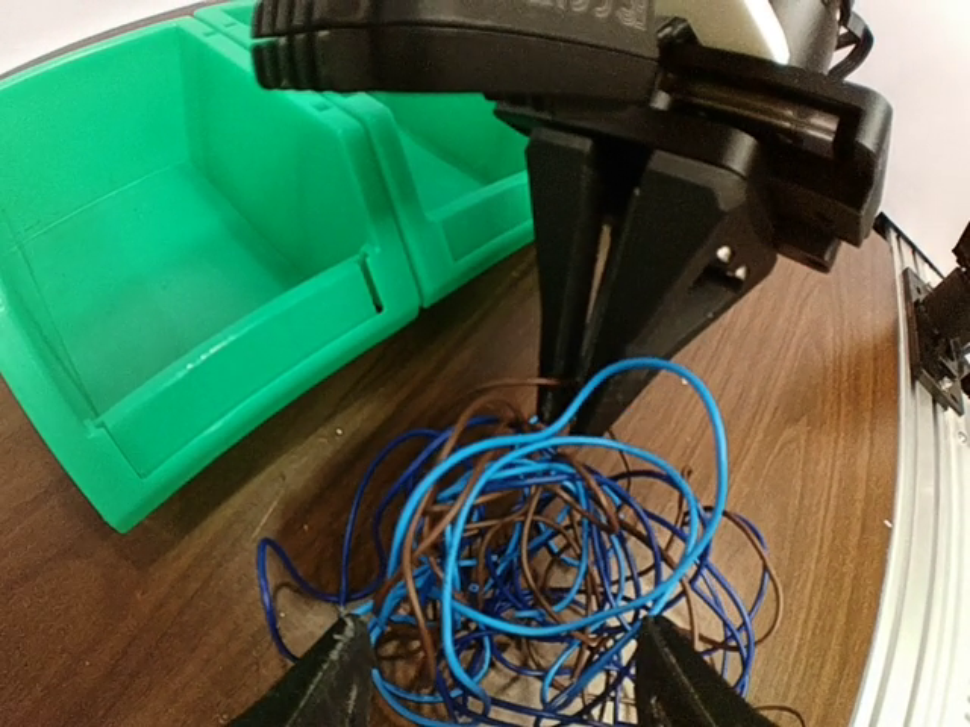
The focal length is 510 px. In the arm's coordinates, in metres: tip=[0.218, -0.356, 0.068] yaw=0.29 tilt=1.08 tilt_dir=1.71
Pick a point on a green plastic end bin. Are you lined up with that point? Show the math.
Green plastic end bin: pixel (203, 256)
Spot straight below the gripper: (455, 662)
Error right in the picture ≈ -0.118 m
Error up in the picture ≈ 0.141 m
Picture right, in the arm's axes = (cos(yaw), sin(yaw)) = (cos(0.29), sin(0.29)) = (0.958, 0.286)
Picture up, in the arm's axes = (-sin(yaw), cos(yaw)) = (-0.286, 0.958)
Move = error right * picture right + error up * picture up = -0.118 * (0.958, 0.286) + 0.141 * (-0.286, 0.958) = (-0.153, 0.101) m
Goal = tip + move = (0.218, -0.356) + (-0.153, 0.101) = (0.065, -0.255) m
Distance to move = sqrt((-0.153)^2 + 0.101^2) = 0.183 m
Lined up (within 0.02 m)? 0.183 >= 0.02, so no
